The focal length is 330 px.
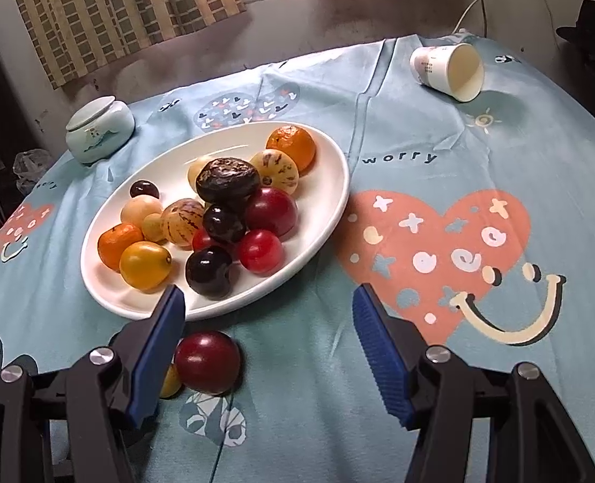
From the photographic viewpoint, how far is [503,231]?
8.13 inches

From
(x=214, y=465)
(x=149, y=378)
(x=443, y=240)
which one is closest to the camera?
(x=149, y=378)

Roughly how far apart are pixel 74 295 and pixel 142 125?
1.242 ft

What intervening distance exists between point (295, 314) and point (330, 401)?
65mm

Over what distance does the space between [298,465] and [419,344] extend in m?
0.11

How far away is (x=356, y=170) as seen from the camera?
30.2 centimetres

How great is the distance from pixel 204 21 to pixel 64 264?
836 mm

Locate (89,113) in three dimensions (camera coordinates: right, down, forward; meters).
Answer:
(-0.358, -0.215, 0.454)

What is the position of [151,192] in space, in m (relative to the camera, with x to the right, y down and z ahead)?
(-0.155, -0.050, 0.324)

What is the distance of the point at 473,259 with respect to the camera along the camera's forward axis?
0.20 m

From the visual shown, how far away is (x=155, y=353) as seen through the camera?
0.09 metres

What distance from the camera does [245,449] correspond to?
15.9 cm

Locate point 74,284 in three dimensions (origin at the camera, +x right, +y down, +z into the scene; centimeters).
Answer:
(-22.7, 5.1, 28.2)

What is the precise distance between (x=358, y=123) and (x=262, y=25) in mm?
801

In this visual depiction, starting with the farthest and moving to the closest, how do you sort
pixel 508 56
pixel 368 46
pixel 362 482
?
pixel 368 46, pixel 508 56, pixel 362 482

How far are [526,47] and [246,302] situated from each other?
1229 millimetres

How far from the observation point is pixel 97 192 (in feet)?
1.30

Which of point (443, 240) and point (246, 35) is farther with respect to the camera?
point (246, 35)

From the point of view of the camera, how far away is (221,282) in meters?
0.22

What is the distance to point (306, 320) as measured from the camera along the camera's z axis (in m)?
0.21

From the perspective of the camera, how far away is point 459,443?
52 mm

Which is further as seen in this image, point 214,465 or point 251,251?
point 251,251

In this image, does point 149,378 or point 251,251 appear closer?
point 149,378
